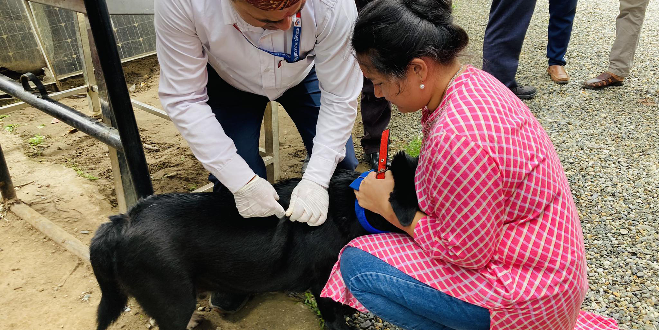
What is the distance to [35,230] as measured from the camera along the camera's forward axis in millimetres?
2502

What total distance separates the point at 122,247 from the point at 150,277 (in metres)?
0.15

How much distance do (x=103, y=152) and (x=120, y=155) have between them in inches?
61.4

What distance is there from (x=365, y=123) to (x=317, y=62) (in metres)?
1.31

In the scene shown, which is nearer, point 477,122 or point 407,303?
point 477,122

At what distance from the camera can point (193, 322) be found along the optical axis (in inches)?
79.3

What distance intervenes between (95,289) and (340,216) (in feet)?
4.41

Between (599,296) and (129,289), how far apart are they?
2.08 meters

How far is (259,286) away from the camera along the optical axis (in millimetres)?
1741

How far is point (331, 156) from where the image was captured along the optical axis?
181 centimetres

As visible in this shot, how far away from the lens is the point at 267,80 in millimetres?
1800

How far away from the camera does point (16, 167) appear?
3.06 meters

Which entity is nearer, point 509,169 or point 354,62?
point 509,169

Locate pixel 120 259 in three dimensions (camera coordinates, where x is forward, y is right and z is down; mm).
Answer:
(1511, -750, 337)

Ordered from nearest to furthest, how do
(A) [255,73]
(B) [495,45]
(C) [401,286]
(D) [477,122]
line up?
(D) [477,122] → (C) [401,286] → (A) [255,73] → (B) [495,45]

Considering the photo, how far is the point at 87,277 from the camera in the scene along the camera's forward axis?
218cm

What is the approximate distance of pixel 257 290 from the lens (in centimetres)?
177

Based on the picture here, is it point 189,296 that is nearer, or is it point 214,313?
point 189,296

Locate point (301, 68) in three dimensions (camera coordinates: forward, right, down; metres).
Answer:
(1.86, -0.12, -0.43)

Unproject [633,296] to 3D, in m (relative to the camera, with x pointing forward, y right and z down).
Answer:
(1.98, 1.42, 0.61)

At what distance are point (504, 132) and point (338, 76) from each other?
834mm

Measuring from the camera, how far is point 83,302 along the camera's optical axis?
204 cm

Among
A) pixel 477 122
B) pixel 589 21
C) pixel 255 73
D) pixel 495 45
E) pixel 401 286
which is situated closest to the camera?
pixel 477 122
